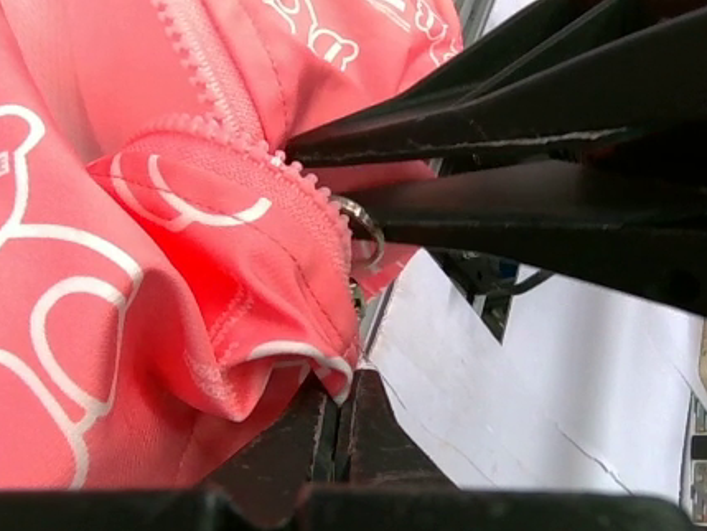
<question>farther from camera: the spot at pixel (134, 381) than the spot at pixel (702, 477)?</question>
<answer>No</answer>
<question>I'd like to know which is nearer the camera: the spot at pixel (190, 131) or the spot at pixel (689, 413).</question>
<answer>The spot at pixel (190, 131)</answer>
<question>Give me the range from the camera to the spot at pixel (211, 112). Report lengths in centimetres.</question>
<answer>About 13 cm</answer>
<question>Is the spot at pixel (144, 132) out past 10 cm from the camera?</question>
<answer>Yes</answer>
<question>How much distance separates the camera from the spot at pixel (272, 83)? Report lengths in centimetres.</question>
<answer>About 13 cm</answer>
